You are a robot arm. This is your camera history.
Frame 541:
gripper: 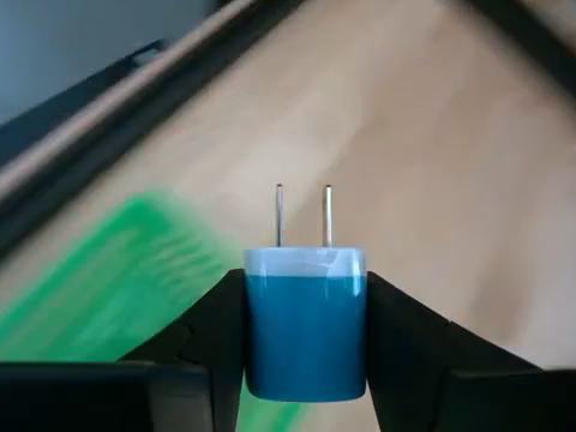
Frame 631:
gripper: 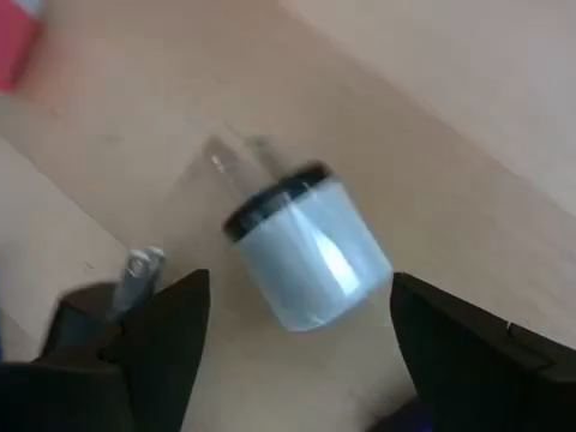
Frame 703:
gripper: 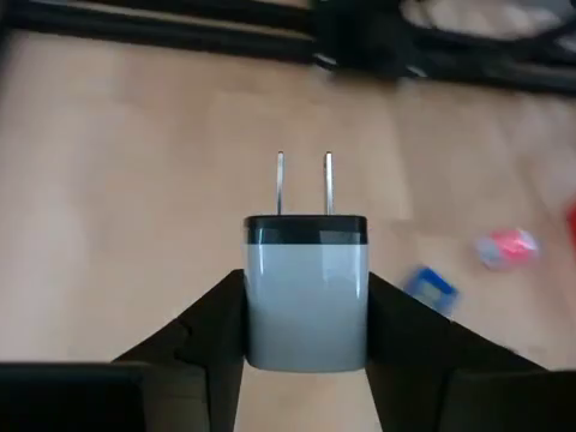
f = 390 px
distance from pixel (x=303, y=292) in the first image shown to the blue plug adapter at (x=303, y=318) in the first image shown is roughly 0.6 centimetres
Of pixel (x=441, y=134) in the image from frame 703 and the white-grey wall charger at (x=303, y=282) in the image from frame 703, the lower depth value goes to the white-grey wall charger at (x=303, y=282) in the image from frame 703.
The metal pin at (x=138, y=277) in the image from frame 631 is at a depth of 10.2 centimetres.
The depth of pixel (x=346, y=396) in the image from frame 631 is 12.5 centimetres.
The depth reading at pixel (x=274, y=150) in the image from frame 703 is 37.4 centimetres.
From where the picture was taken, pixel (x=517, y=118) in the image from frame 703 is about 48.8 centimetres away.
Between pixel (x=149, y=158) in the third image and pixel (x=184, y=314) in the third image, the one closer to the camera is pixel (x=184, y=314) in the third image.
